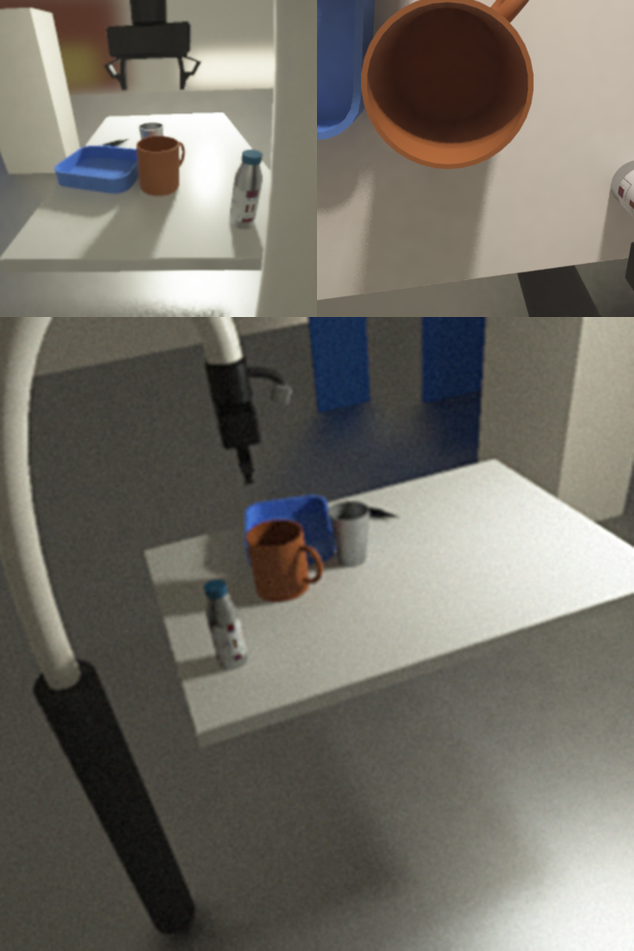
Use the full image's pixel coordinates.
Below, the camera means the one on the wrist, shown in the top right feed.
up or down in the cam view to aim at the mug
up
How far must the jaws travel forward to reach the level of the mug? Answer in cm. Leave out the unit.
21.3
